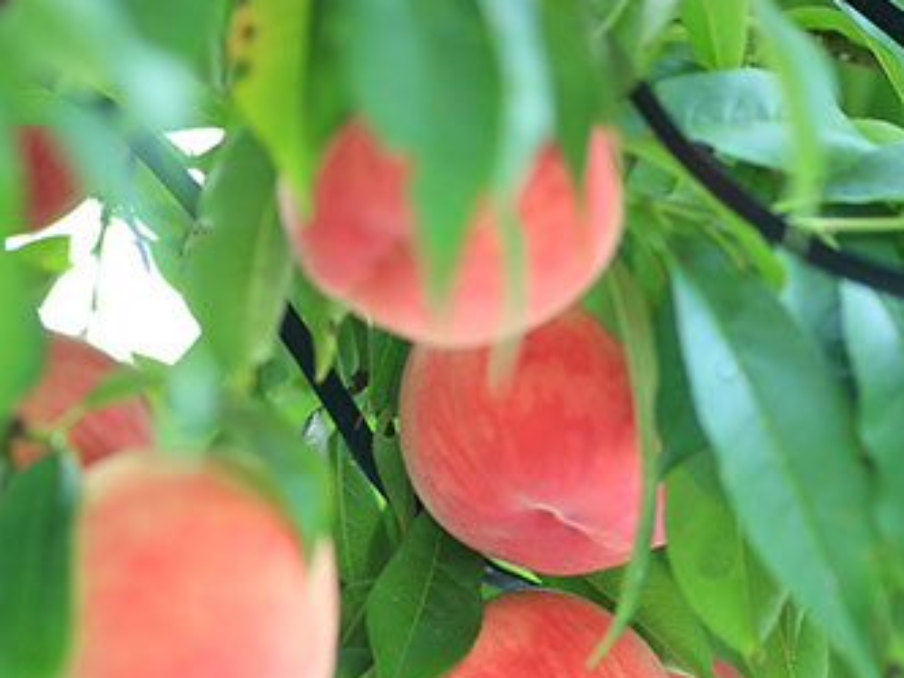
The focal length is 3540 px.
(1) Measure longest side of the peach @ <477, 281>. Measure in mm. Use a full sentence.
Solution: Taking its longest dimension, the peach @ <477, 281> measures about 83 mm.
